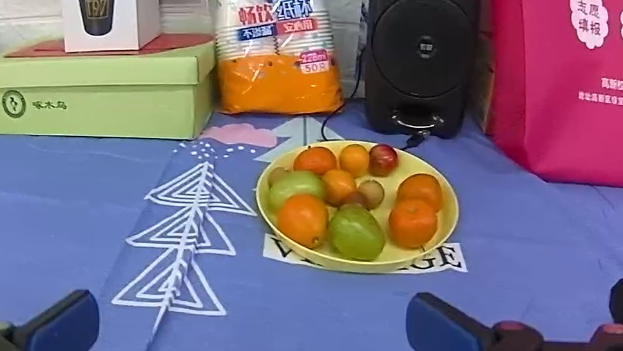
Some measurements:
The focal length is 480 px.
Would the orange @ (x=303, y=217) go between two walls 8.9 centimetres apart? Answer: Yes
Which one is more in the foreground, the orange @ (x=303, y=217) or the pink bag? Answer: The orange
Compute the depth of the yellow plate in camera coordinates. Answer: 37.5 centimetres
